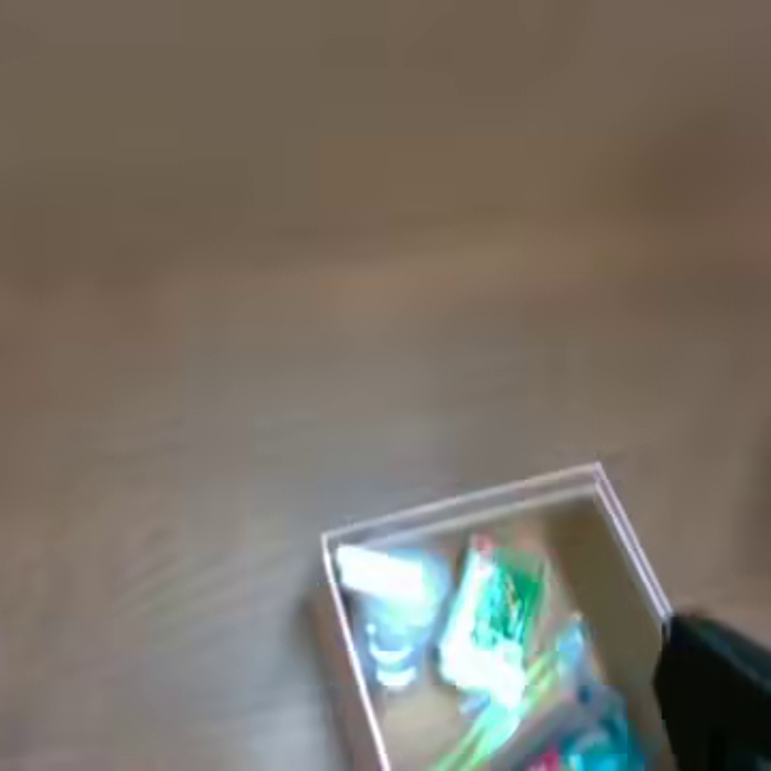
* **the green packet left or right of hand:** Right.
